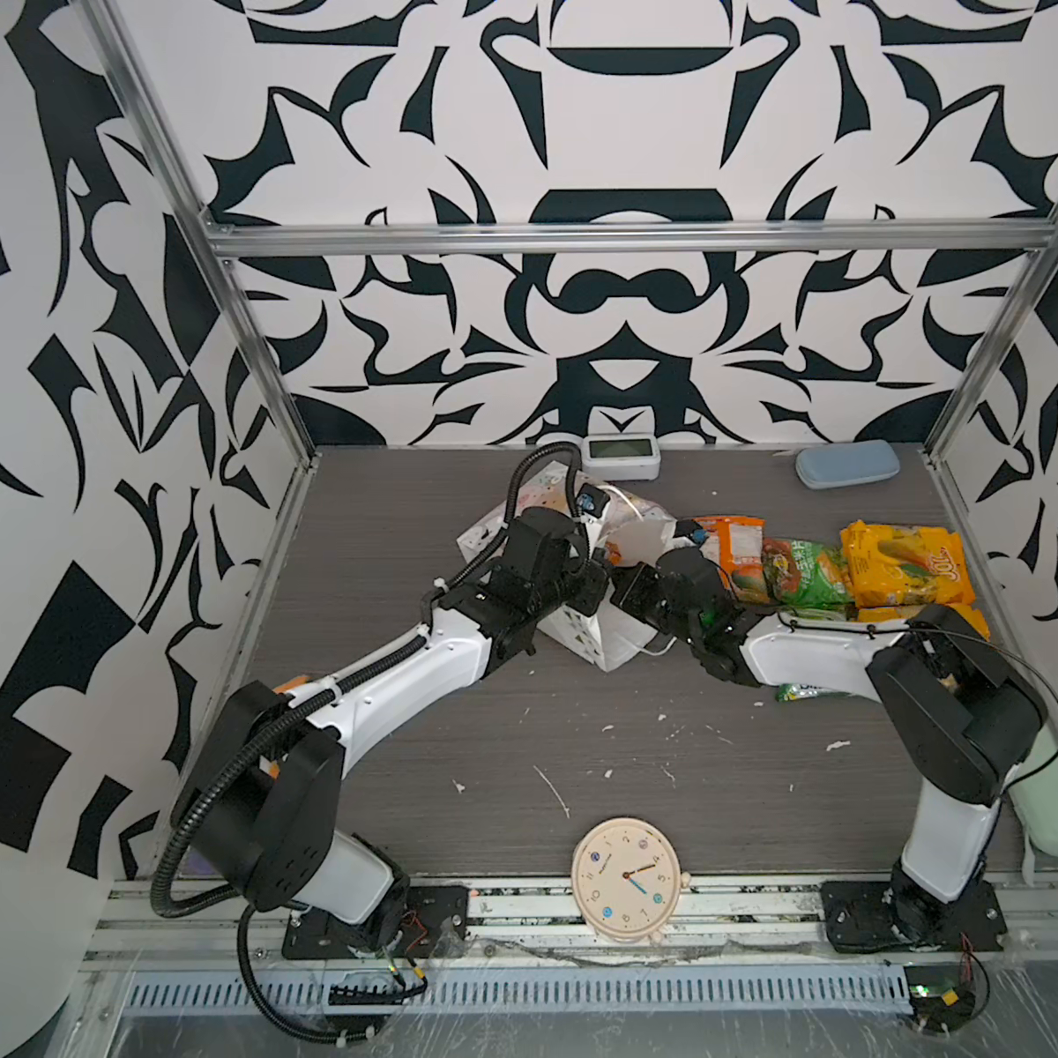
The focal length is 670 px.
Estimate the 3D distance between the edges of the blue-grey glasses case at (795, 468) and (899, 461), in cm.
18.6
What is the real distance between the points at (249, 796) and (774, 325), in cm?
97.4
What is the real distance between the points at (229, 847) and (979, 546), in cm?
117.4
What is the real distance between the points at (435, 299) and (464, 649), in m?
0.669
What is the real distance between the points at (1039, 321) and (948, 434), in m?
0.261
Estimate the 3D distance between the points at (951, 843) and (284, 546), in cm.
104.7
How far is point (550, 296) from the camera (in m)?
1.049
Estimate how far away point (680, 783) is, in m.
0.858
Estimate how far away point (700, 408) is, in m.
1.227
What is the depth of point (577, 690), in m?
0.937
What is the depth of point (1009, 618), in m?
1.066
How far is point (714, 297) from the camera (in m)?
1.050
